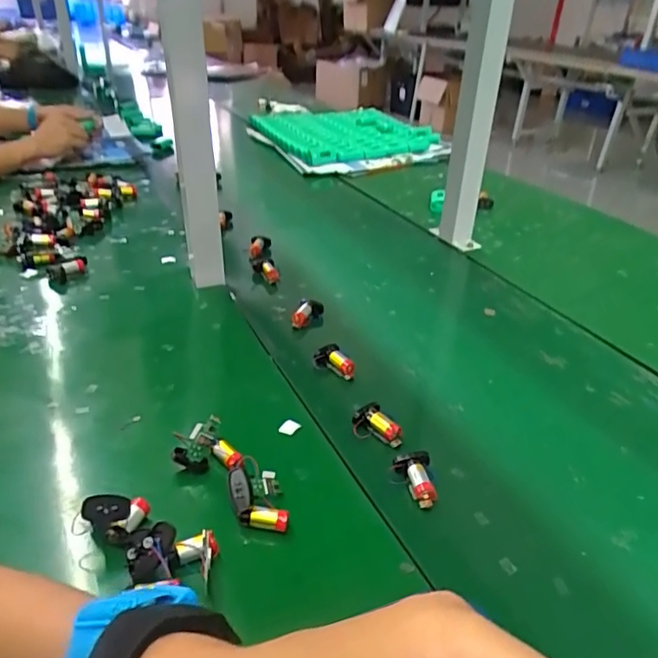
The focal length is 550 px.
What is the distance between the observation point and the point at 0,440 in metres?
0.500

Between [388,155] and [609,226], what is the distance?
0.603 m

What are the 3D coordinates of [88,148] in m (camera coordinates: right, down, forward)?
(-0.549, -0.413, 1.259)

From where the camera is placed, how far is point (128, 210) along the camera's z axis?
100.5 cm

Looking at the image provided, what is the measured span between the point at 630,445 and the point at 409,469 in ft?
0.776

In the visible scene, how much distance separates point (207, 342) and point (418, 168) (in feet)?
2.722

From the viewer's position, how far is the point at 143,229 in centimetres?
91.7

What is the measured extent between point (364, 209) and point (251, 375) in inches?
25.22

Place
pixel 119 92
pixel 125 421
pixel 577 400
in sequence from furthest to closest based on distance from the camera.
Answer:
pixel 119 92 → pixel 577 400 → pixel 125 421

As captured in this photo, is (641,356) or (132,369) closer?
(132,369)

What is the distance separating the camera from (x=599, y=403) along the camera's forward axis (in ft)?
1.961

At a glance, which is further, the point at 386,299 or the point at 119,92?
the point at 119,92

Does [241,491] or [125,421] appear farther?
[125,421]

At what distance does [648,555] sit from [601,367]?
0.270m

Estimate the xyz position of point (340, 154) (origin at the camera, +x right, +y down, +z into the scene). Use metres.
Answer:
(0.029, -0.432, 1.365)

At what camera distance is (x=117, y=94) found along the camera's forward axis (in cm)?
185.3

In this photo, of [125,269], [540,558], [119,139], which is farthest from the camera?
[119,139]

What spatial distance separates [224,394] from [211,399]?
1.6cm

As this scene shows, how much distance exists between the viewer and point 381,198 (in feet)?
3.806

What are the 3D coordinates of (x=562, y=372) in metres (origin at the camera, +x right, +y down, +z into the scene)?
(0.273, 0.051, 0.644)

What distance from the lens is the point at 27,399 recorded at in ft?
1.757

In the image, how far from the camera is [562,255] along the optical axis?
0.923 meters

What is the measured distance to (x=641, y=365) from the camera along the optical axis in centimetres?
67.6
